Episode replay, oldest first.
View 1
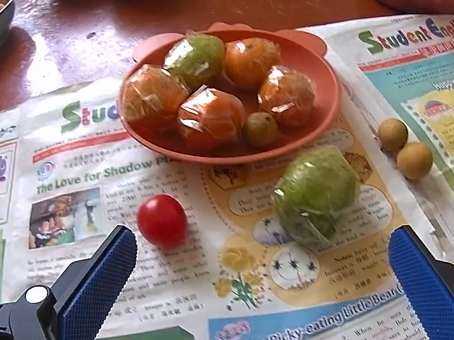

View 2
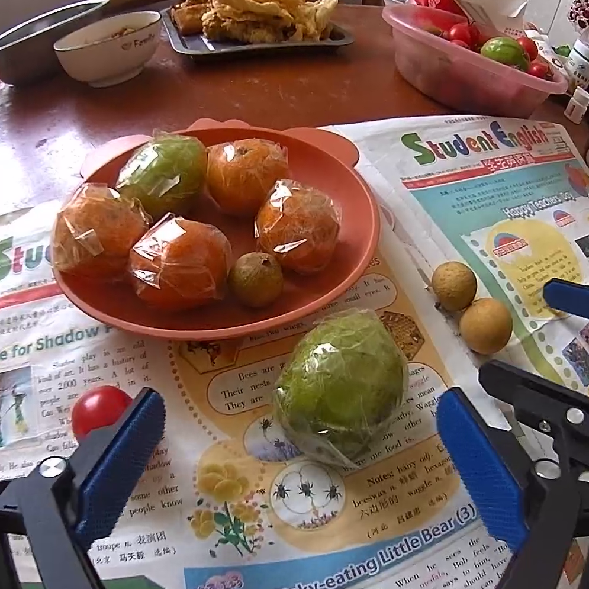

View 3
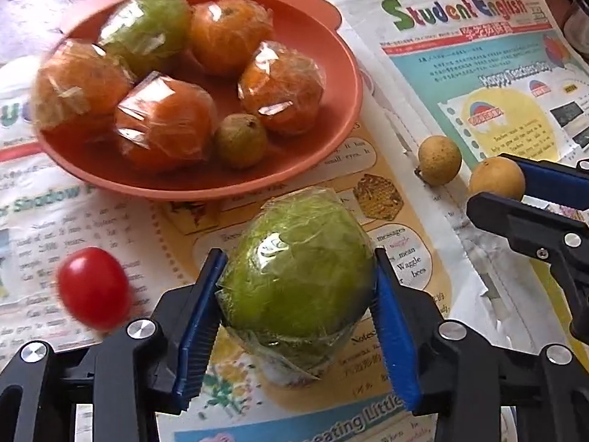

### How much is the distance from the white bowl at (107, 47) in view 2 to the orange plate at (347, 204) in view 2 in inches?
10.4 inches

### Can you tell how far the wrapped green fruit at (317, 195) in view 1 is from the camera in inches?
6.0 inches

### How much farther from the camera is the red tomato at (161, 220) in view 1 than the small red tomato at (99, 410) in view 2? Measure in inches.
1.9 inches

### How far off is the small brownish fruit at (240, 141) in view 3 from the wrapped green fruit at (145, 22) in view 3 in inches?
2.9 inches

